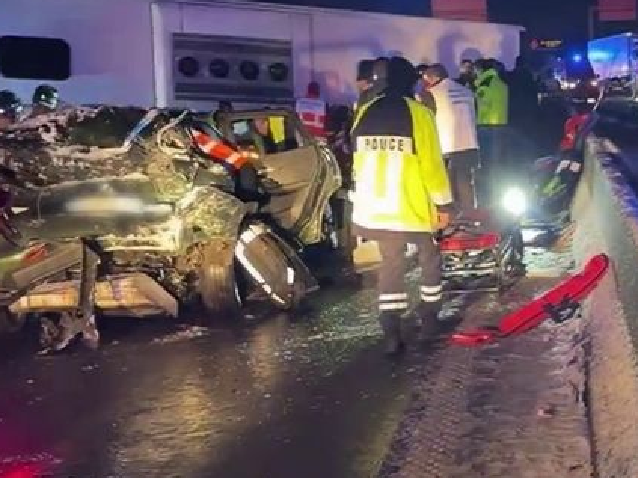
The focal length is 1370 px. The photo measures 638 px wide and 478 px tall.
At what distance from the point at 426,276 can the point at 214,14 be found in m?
9.87

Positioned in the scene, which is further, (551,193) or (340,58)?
(340,58)

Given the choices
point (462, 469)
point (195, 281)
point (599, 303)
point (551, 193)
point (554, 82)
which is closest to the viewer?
point (462, 469)

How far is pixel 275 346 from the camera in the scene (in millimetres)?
9621

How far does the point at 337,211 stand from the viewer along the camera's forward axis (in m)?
13.4

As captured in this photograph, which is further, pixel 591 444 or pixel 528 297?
pixel 528 297

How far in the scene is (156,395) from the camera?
27.5 feet

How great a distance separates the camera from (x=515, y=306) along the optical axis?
10489 mm

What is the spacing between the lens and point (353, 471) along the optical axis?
6.62 metres

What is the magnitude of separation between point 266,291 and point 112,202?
1.54 metres

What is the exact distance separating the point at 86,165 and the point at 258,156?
223 cm

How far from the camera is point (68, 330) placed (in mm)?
9920

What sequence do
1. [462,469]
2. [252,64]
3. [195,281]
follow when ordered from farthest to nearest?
[252,64] → [195,281] → [462,469]

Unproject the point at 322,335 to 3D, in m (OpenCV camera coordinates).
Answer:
(0.02, 0.70, 9.92)

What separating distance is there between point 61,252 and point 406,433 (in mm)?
3515

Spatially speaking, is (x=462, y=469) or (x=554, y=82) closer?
(x=462, y=469)

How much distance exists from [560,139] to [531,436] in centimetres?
1352

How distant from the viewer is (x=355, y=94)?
71.7ft

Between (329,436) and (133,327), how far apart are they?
3.62 m

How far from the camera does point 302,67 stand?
20.3 m

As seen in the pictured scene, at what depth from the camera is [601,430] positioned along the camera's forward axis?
253 inches

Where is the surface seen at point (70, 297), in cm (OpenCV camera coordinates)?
(-176, 42, 987)

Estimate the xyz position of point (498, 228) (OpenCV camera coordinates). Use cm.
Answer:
(147, -9, 1115)
